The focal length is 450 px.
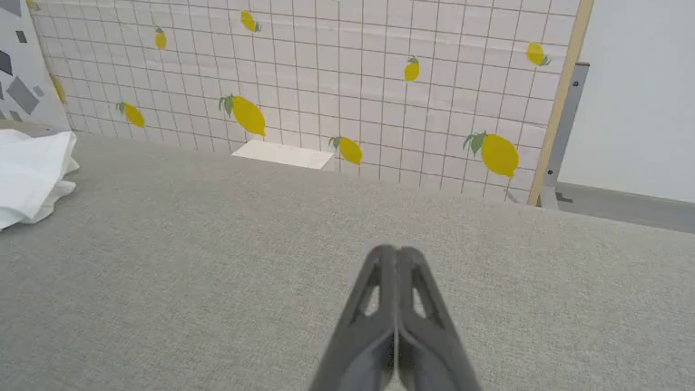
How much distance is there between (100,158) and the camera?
0.517 meters

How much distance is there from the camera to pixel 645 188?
102.5cm

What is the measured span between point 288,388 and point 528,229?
265 mm

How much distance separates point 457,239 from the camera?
1.263ft

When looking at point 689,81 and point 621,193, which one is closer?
point 689,81

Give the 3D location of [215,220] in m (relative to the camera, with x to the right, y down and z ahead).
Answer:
(-0.113, 0.022, 0.395)

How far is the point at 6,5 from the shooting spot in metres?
1.155

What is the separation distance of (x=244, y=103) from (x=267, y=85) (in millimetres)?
81

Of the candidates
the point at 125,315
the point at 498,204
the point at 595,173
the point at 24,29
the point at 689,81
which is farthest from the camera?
the point at 24,29

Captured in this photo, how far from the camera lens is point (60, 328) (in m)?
0.291

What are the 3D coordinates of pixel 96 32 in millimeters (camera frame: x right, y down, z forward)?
(-591, -387, 1109)

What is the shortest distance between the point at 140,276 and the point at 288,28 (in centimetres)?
73.5

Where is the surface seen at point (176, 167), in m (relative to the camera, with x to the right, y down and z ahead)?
(-0.181, -0.029, 0.493)

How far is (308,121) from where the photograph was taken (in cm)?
103.6

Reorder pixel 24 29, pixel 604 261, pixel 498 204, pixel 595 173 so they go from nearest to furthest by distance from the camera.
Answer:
pixel 604 261 → pixel 498 204 → pixel 595 173 → pixel 24 29

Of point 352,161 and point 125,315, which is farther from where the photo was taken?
point 352,161

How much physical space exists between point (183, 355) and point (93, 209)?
21.3cm

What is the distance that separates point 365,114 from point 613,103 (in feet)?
1.830

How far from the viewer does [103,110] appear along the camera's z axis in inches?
48.26

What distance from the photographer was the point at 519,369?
0.869 feet

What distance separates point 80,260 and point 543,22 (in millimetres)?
781

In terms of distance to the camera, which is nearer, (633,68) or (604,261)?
(604,261)

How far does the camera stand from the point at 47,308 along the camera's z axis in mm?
306
